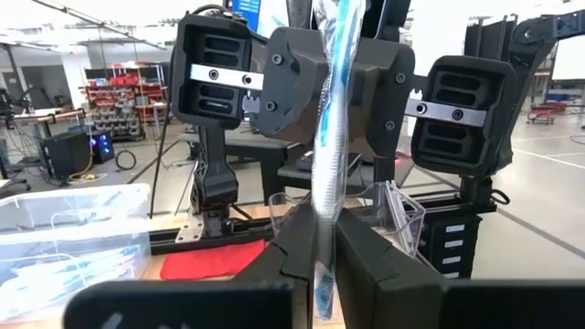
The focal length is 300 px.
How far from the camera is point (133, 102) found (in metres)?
4.916

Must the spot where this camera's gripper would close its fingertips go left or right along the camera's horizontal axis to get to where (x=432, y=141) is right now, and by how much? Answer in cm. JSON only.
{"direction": "right", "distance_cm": 7.3}

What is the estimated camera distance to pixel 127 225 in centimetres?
46.3

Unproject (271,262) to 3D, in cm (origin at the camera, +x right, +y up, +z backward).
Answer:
(-0.5, -2.1, -6.6)

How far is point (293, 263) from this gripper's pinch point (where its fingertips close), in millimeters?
46

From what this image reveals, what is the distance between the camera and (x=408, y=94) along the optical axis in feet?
0.491

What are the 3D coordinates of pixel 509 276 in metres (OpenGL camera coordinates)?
(1.258, -0.641, -1.717)

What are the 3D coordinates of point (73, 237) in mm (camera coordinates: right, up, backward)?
(-304, -96, -402)

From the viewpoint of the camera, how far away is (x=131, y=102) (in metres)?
4.882

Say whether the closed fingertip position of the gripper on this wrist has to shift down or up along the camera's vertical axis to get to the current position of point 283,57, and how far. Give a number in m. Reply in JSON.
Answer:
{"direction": "up", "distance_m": 0.076}

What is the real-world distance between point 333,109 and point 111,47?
575.3 cm

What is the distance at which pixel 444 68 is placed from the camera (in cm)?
16.6

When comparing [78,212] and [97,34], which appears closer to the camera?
[78,212]

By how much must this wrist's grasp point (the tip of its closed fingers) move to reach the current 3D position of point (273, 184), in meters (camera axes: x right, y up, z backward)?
(-0.076, -0.033, -0.808)

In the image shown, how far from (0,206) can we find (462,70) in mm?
691

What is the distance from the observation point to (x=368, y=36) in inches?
7.23

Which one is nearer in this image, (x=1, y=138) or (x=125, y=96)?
(x=1, y=138)

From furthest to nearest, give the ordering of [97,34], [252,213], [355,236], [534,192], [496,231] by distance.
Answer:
1. [97,34]
2. [534,192]
3. [496,231]
4. [252,213]
5. [355,236]

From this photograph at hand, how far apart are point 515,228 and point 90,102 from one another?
5.669m

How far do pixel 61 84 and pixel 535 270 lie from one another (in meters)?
6.140

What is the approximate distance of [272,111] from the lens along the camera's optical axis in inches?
6.27

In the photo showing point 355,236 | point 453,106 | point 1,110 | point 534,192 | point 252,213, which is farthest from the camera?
point 1,110

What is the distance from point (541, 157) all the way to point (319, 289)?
4883 millimetres

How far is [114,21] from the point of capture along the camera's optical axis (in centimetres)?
451.8

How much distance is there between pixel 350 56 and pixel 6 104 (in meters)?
4.594

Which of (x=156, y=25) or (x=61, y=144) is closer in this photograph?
(x=61, y=144)

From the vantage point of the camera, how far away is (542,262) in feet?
6.011
